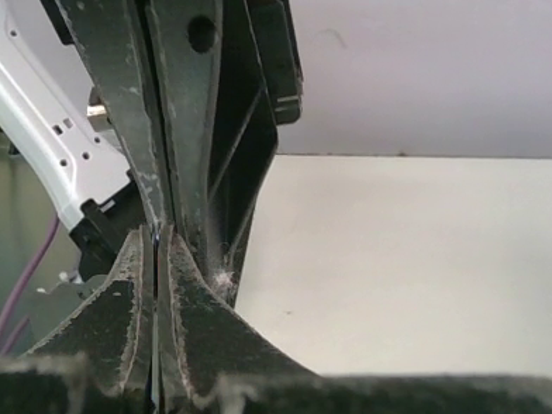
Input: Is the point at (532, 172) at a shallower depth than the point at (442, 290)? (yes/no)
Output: no
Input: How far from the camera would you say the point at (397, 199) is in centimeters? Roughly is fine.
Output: 67
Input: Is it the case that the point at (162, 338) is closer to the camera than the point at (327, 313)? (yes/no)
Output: yes
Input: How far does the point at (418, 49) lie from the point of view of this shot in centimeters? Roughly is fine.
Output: 69
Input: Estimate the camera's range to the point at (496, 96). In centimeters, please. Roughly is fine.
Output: 72
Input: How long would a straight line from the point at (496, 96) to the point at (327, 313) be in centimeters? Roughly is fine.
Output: 33
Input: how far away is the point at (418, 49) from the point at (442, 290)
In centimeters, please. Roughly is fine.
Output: 27
